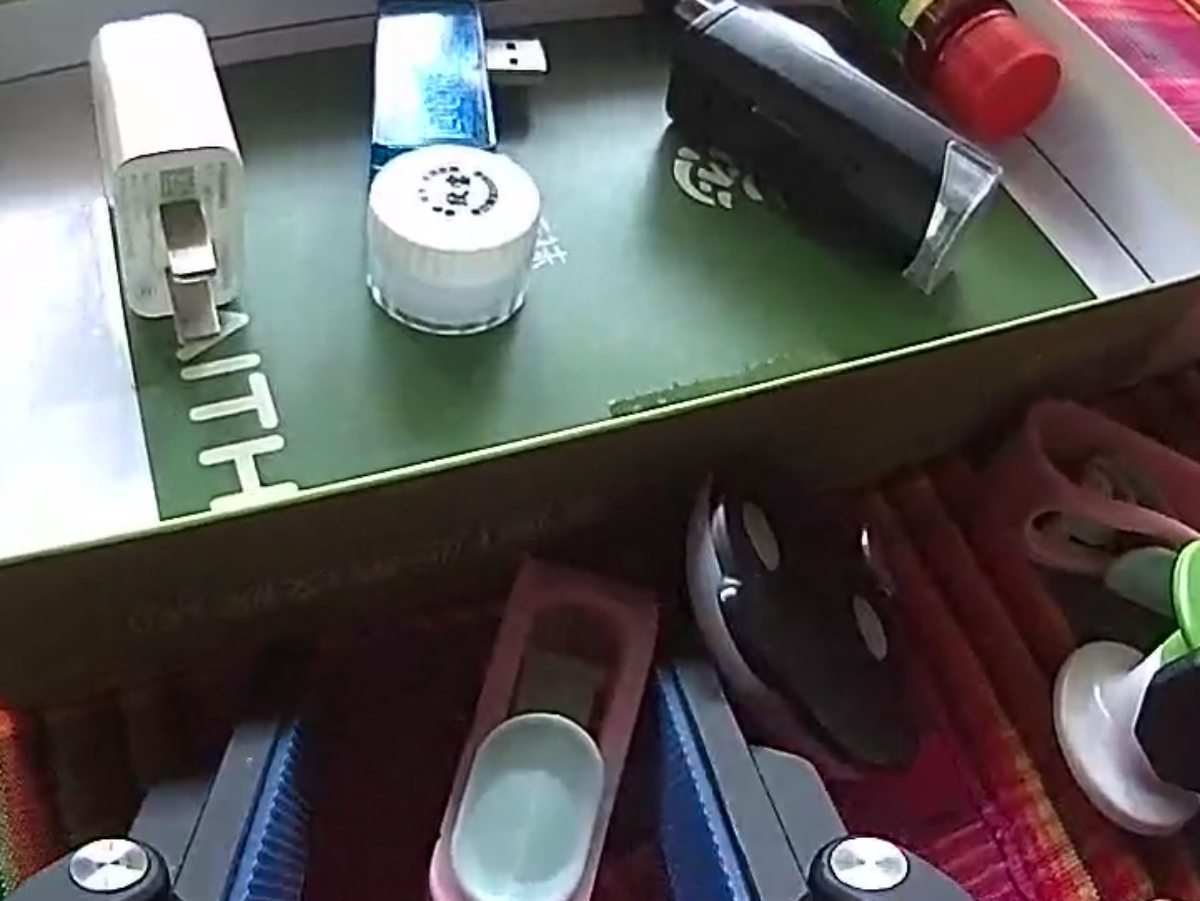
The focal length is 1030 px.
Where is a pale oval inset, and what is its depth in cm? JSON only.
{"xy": [531, 773], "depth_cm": 10.5}
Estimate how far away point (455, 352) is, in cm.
16.4
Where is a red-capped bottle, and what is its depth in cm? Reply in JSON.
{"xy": [956, 32], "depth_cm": 20.5}
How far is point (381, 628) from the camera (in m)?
0.133
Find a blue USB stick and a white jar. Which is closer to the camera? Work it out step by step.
Blue USB stick: at (431, 74), depth ≈ 18.4 cm
White jar: at (451, 240), depth ≈ 15.2 cm
Depths: 15.2 < 18.4
Answer: white jar
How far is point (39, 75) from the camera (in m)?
0.201
